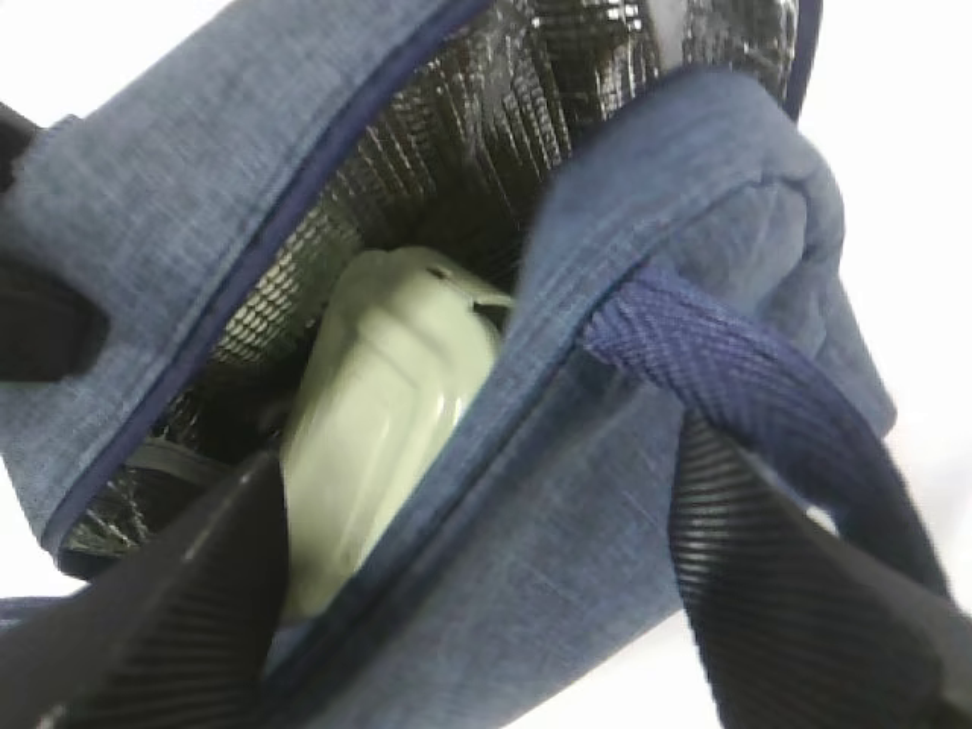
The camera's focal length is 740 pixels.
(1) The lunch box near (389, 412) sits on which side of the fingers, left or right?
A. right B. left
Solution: B
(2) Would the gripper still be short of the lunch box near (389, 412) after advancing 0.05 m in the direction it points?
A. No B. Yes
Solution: B
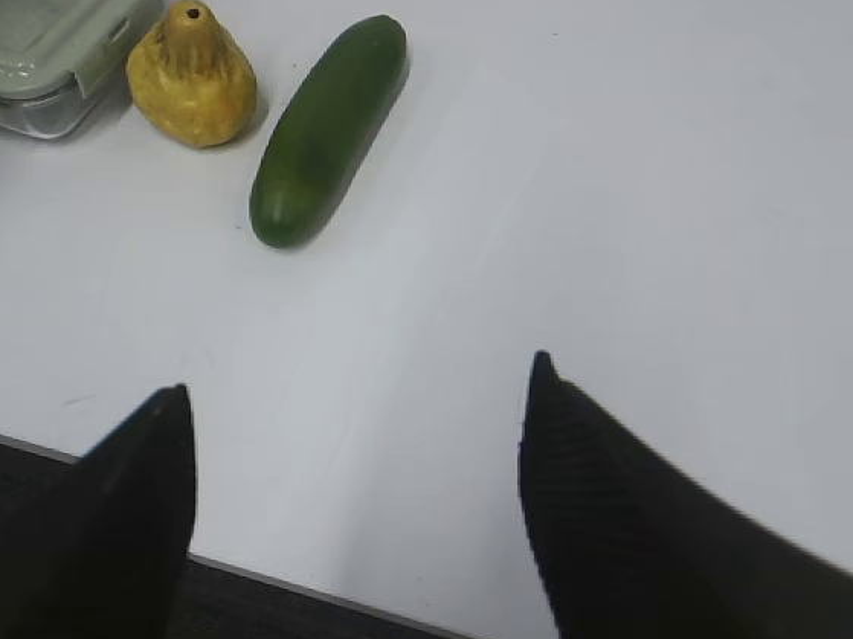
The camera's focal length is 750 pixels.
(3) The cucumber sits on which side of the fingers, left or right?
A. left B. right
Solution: A
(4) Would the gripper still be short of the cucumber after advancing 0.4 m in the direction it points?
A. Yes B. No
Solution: B
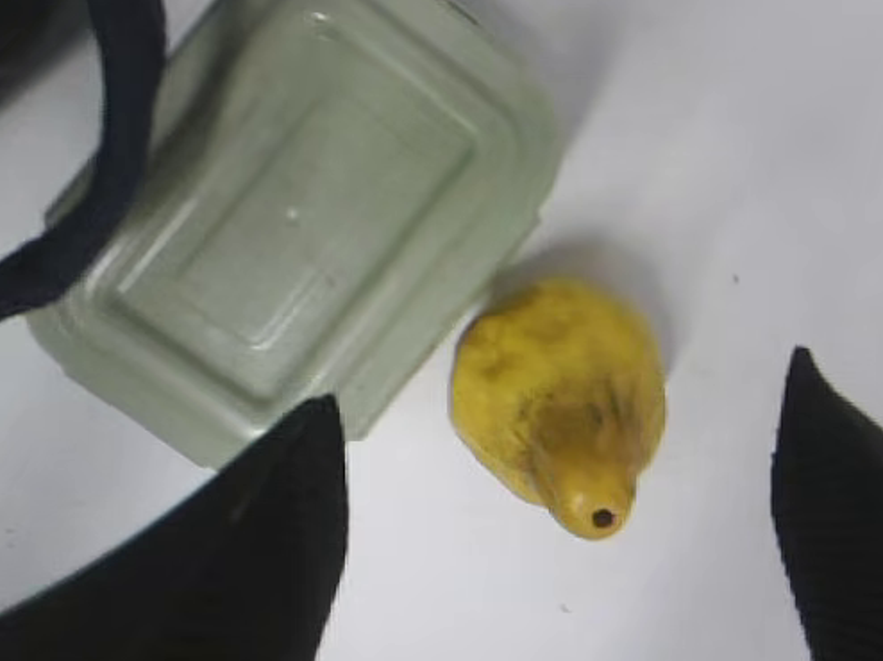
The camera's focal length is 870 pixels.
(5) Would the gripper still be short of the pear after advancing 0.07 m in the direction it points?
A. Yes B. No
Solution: A
